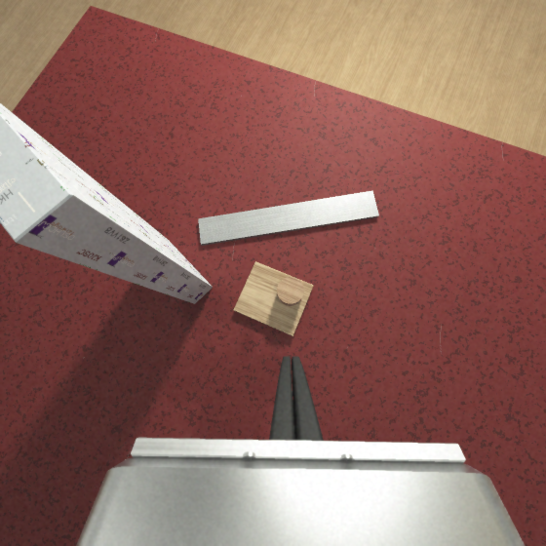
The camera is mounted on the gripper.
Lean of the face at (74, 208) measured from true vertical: 0 degrees
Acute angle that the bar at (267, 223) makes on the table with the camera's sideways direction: 9 degrees
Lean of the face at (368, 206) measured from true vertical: 90 degrees
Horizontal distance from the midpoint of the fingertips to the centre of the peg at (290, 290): 6cm
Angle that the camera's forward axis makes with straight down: 13 degrees
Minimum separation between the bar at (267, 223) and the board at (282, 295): 3cm
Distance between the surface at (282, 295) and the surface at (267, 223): 10cm
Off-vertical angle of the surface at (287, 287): 90 degrees
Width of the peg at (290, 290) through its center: 3cm
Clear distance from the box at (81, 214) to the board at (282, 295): 4cm
